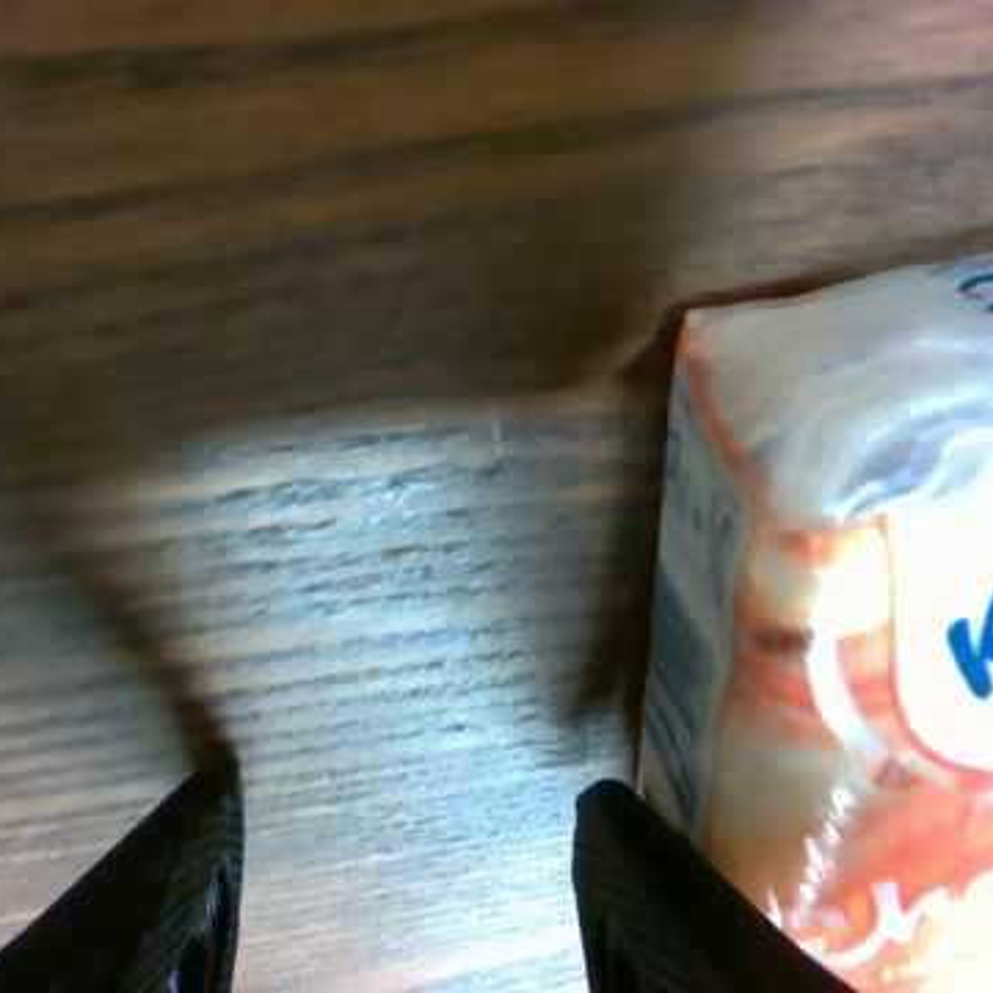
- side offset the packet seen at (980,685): right by 1.5 inches
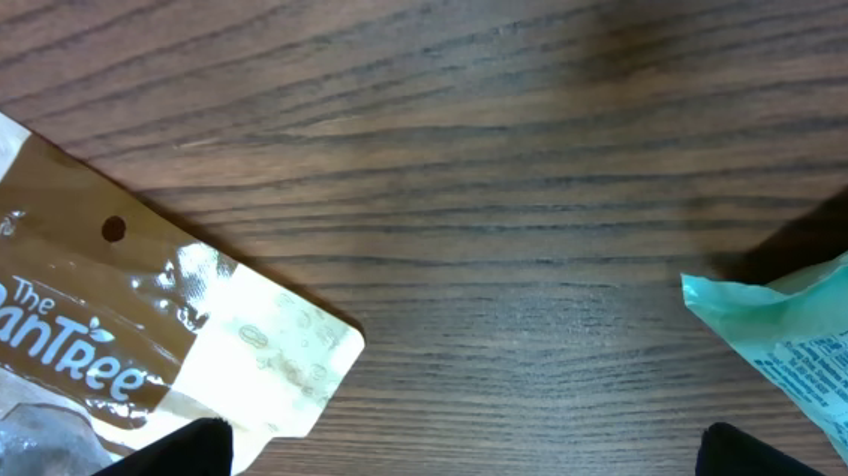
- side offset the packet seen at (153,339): left by 4.0 inches
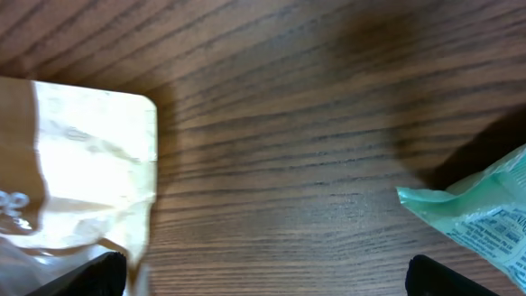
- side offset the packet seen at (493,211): right by 2.9 inches
